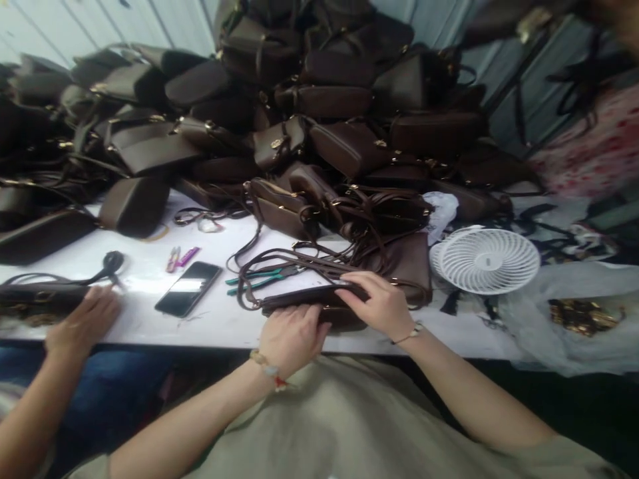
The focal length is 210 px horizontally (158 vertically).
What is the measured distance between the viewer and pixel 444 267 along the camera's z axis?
39.7 cm

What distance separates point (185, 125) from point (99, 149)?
266 millimetres

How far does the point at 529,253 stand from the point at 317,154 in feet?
1.860

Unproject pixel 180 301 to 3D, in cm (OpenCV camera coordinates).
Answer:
(-31.3, 18.6, 47.5)

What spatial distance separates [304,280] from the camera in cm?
51.4

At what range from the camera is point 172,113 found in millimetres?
735

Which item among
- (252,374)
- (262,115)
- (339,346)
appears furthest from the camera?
(262,115)

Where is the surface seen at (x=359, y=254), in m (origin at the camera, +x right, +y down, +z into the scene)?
(0.098, 0.049, 0.518)

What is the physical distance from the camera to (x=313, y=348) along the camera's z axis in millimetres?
303

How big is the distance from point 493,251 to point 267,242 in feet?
1.655

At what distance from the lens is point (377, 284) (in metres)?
0.310

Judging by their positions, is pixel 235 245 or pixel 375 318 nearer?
pixel 375 318

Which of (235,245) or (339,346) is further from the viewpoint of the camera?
(235,245)

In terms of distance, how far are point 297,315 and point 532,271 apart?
0.426m

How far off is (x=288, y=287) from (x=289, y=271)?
0.051m

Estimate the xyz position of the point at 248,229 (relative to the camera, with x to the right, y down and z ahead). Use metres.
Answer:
(-0.211, -0.039, 0.630)

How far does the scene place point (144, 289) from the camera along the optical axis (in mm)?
499

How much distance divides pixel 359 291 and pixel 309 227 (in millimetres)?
266

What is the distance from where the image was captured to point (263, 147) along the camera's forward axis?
614 mm

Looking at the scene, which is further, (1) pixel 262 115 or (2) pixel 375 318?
(1) pixel 262 115

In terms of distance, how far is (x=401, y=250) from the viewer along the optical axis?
49.4cm

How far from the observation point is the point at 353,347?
433mm

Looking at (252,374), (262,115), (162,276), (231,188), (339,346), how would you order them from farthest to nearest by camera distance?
(262,115) → (231,188) → (162,276) → (339,346) → (252,374)
